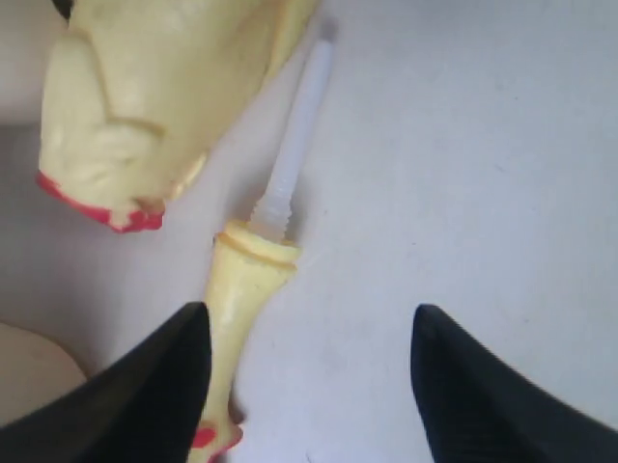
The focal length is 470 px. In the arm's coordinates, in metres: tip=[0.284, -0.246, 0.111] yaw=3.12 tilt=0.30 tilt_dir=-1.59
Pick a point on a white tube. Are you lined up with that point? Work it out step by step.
White tube: at (297, 142)
Going straight down, the gripper lands at: (310, 258)
Gap right in the image ~ -0.006 m
Gap up in the image ~ 0.060 m
Image right, in the arm's axes = (cos(yaw), sin(yaw)) = (cos(3.12), sin(3.12)) = (-1.000, 0.022)
Image up, in the arm's axes = (-sin(yaw), cos(yaw)) = (-0.022, -1.000)
Move = gap right * image right + gap up * image up = -0.006 * (-1.000, 0.022) + 0.060 * (-0.022, -1.000) = (0.005, -0.060) m
Goal = tip + move = (0.284, -0.246) + (0.005, -0.060) = (0.289, -0.306) m
Distance to move = sqrt(0.005**2 + (-0.060)**2) = 0.060 m
Lined up (within 0.02 m)? 0.060 >= 0.02, so no
